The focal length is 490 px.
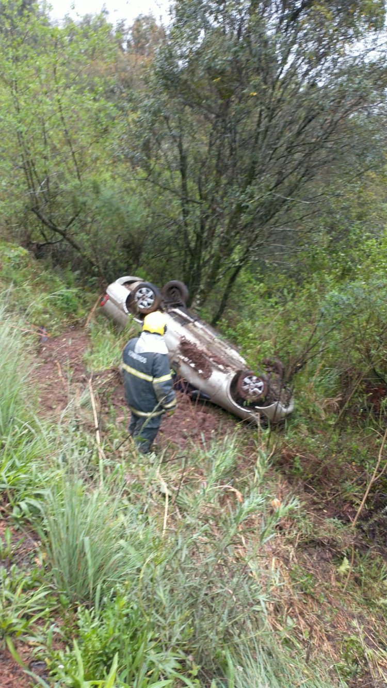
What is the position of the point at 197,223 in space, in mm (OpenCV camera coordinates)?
(74, -2295, 9242)

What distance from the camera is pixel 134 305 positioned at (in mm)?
7738

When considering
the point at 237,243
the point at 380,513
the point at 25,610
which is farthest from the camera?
the point at 237,243

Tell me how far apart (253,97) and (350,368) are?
4.85m

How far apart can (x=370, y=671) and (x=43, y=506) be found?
2.68 m

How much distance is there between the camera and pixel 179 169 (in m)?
9.31

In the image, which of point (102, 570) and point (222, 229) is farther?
point (222, 229)

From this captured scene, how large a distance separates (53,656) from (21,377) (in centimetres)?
215

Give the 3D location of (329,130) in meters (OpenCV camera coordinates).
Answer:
(2.22, -3.48, 7.93)

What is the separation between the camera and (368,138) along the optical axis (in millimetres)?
7859

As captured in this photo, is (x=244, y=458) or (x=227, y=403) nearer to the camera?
(x=244, y=458)

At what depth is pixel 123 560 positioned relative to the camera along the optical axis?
9.12ft

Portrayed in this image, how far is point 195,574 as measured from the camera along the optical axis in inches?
106

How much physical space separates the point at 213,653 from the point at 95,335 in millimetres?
5373

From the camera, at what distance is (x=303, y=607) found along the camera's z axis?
3775mm

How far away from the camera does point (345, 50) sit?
7.18 m

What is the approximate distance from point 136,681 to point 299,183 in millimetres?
8035

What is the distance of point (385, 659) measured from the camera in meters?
3.75

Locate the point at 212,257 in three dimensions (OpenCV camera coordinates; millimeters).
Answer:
(373, -1661, 9375)

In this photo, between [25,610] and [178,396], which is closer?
[25,610]

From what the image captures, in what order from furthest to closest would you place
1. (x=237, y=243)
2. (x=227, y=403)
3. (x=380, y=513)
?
1. (x=237, y=243)
2. (x=227, y=403)
3. (x=380, y=513)

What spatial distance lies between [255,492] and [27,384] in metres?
2.17

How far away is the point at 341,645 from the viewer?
3631mm
